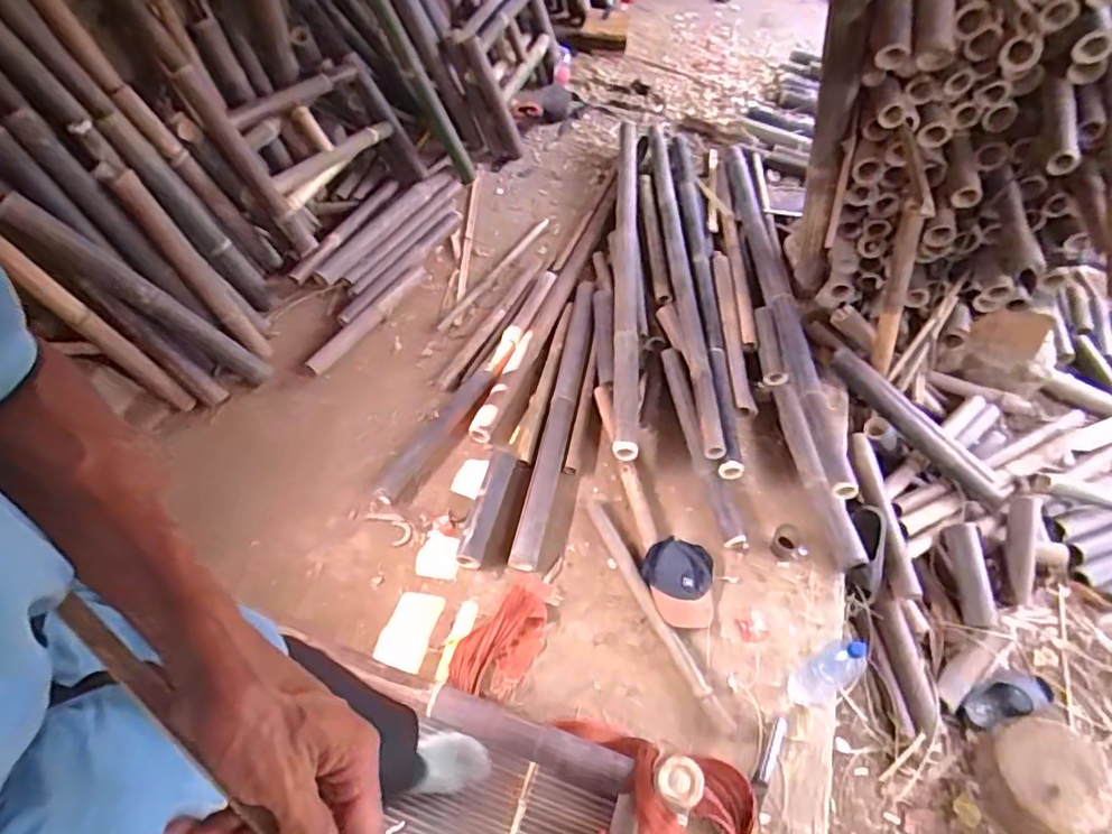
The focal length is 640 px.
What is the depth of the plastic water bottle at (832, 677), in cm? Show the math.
Opposite edges: (792, 703), (865, 643)
True size ≈ 21.1 cm
Size in pixels = sqrt((865 - 792)^2 + (703 - 643)^2) = 94 px
Depth = focal length * true size / size in pixels = 640 * 21.1 / 94 = 143.7 cm
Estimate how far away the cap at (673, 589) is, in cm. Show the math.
Opposite edges: (676, 537), (676, 629)
True size ≈ 23.6 cm
Size in pixels = 629 - 537 = 92 px
Depth = focal length * true size / size in pixels = 640 * 23.6 / 92 = 164.2 cm
